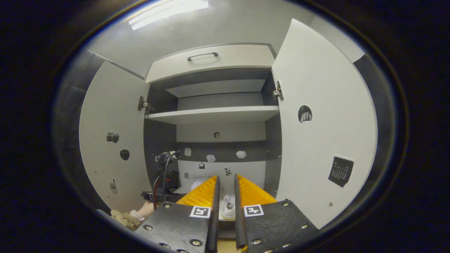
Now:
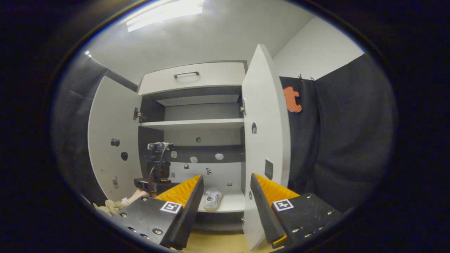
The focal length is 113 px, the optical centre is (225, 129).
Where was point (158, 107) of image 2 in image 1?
[168, 97]
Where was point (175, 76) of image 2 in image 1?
[189, 58]
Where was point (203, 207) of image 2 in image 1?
[221, 216]
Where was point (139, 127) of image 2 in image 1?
[145, 119]
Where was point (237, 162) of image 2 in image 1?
[262, 161]
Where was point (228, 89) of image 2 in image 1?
[254, 72]
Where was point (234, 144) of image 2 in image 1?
[259, 140]
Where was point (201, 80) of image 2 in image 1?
[221, 62]
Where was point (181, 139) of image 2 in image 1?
[196, 135]
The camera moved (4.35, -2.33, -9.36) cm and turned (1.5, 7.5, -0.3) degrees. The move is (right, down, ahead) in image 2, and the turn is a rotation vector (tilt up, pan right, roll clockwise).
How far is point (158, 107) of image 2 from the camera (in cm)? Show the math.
Match in image 1: (168, 97)
Lens distortion: too large to triangulate
Estimated depth ≈ 56.7 cm
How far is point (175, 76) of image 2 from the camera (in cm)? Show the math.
Match in image 1: (189, 58)
Lens distortion: too large to triangulate
Estimated depth ≈ 39.5 cm
